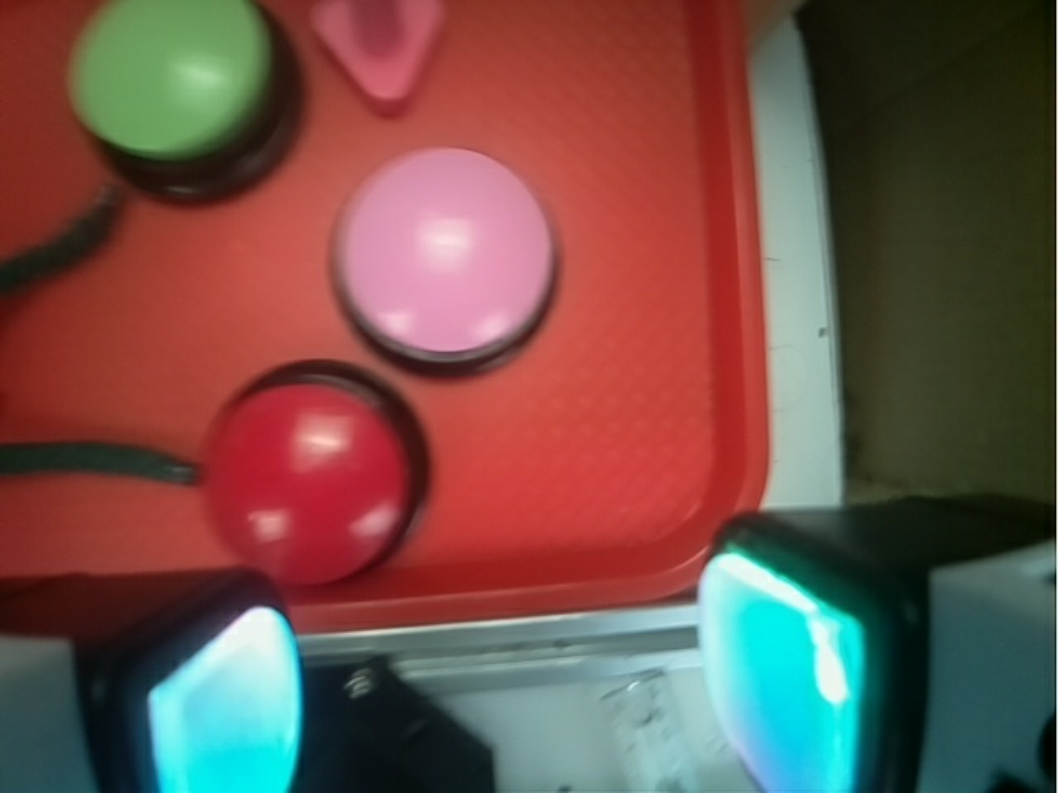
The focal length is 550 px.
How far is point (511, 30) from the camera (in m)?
0.216
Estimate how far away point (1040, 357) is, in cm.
16.1
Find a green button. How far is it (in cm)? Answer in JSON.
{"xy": [167, 73], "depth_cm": 17.6}
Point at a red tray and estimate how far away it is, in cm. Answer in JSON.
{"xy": [592, 461], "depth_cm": 22.0}
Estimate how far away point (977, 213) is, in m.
0.178
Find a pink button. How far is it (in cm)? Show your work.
Position in the image: (447, 248)
Edges: (338, 258), (554, 258)
Apparent size = 554 - 338 = 216 px
Physical size ≈ 7.3 cm
Depth = focal length × physical size / apparent size = 550 × 7.3 / 216 = 18.6 cm
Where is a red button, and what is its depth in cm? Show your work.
Position in the image: (309, 488)
Edges: (207, 497), (408, 466)
Apparent size = √((408 - 207)² + (497 - 466)²) = 203 px
Physical size ≈ 7.1 cm
Depth = focal length × physical size / apparent size = 550 × 7.1 / 203 = 19.2 cm
